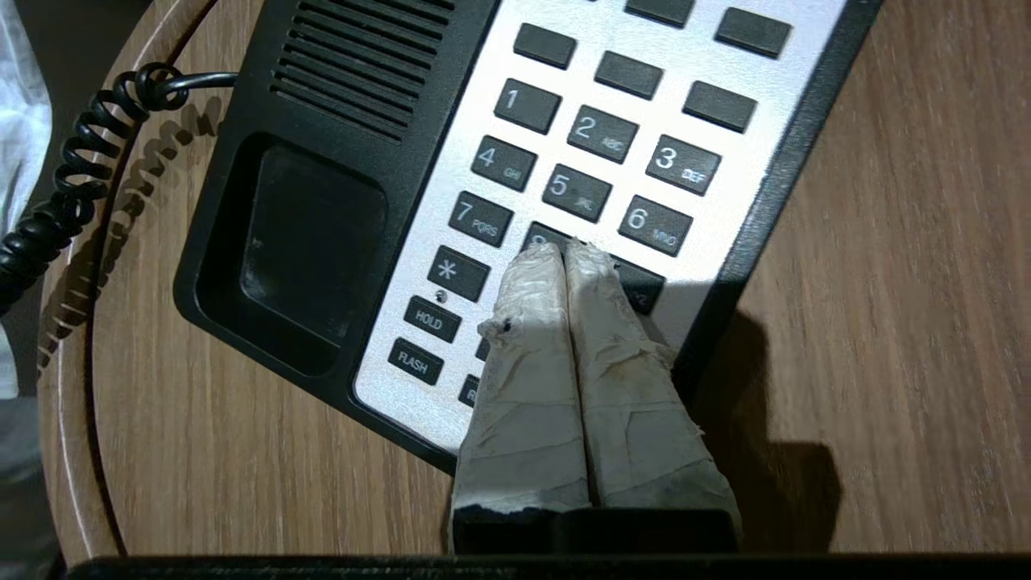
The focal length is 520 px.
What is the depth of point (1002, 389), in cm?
13.8
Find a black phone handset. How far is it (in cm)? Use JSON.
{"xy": [51, 222], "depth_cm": 18.1}
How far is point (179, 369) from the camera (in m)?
0.184
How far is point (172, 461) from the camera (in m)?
0.182
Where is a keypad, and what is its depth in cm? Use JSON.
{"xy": [602, 134], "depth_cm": 11.8}
